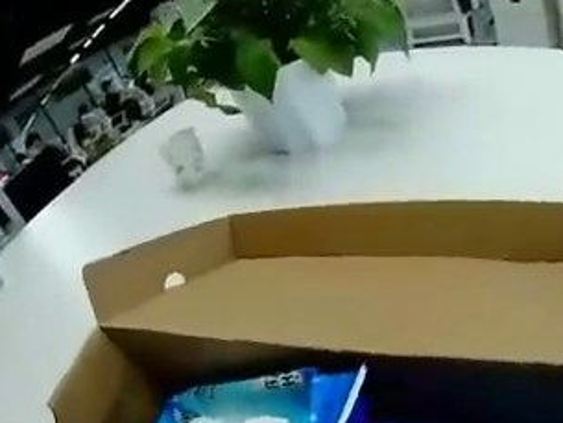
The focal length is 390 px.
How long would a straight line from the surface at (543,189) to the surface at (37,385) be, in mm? 578 mm.
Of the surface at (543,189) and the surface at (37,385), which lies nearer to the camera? The surface at (543,189).
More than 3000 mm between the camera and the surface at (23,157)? Yep.
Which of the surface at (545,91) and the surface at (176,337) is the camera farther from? The surface at (545,91).
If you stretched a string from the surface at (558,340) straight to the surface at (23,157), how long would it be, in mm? 6242 mm.
